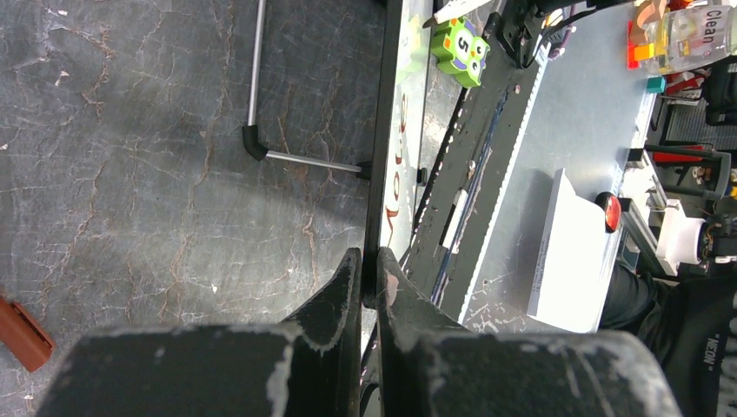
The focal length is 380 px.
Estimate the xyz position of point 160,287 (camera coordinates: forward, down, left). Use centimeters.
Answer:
(23.8, 5.0, 13.7)

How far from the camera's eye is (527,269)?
541mm

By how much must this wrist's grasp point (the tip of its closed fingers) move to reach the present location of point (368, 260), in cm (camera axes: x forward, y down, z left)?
(-2.3, -0.2, 0.0)

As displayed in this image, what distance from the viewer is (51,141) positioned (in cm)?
19.8

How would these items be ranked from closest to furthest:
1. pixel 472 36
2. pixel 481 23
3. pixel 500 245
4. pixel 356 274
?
pixel 356 274
pixel 472 36
pixel 481 23
pixel 500 245

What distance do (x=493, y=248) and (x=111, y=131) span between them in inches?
16.21

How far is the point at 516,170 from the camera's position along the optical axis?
0.497 meters

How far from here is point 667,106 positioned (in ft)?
7.948

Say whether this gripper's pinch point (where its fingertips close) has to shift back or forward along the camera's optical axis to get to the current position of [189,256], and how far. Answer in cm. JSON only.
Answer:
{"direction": "forward", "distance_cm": 9.9}

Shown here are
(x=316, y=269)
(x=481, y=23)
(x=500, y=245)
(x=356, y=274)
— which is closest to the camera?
(x=356, y=274)

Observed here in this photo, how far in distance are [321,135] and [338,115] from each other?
0.080 ft

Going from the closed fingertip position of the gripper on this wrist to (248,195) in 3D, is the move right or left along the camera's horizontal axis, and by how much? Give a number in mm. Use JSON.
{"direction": "left", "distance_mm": 89}

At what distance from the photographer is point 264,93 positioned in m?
0.271

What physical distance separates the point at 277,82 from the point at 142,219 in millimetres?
131

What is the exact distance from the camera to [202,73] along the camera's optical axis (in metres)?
0.243

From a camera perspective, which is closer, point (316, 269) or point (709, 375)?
point (316, 269)

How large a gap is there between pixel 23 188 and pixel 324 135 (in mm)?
188

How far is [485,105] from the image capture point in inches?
17.39

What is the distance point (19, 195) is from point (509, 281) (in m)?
0.497

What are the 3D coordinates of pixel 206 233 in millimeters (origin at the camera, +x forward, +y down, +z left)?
(254, 16, 114)

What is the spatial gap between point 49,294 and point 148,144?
0.098 meters

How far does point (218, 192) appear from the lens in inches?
10.11

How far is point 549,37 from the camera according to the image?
1.697 ft

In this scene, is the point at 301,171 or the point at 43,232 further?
the point at 301,171

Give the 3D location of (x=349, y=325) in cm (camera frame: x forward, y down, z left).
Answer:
(7.7, 2.4, 0.5)

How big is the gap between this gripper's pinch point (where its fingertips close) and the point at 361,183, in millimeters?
191

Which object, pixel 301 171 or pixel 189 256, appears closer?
pixel 189 256
